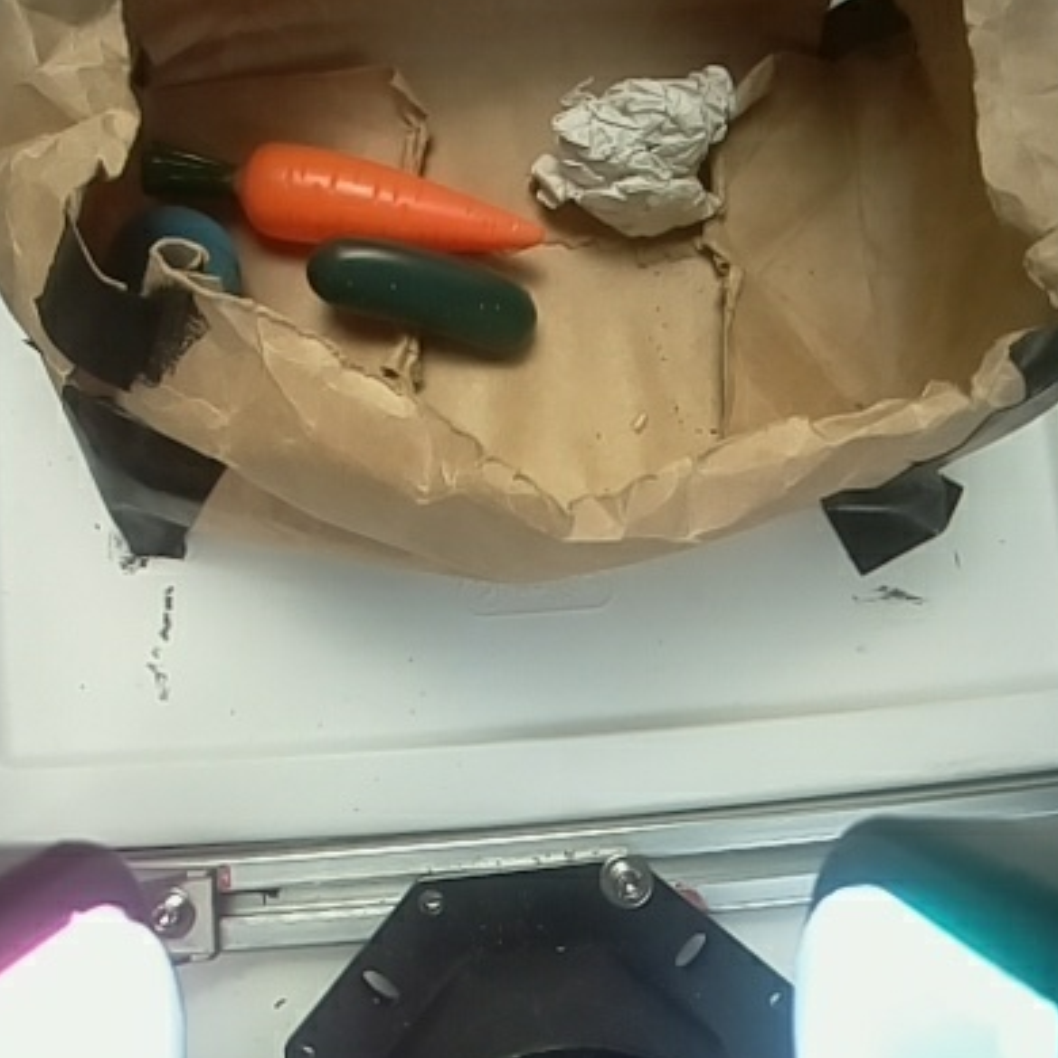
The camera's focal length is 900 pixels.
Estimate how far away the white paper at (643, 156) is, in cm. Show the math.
True span ≈ 5.6 cm
Endpoints: (535, 173), (712, 146)
Span in the image = √((712 - 535)² + (173 - 146)²) = 179 px
Distance from the camera = focal length × true span / span in the image = 900 × 5.6 / 179 = 28.2 cm
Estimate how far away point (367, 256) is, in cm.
27.1
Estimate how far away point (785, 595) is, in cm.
29.0
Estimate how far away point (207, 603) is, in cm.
29.3
